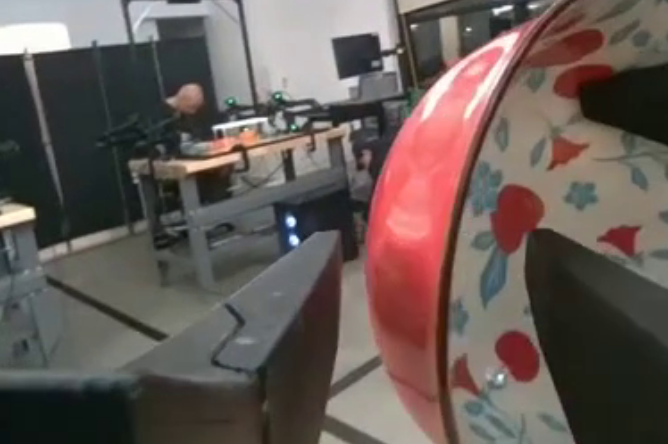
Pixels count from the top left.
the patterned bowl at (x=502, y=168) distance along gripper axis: 6.0 cm.
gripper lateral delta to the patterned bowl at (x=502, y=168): Right by 2.3 cm.
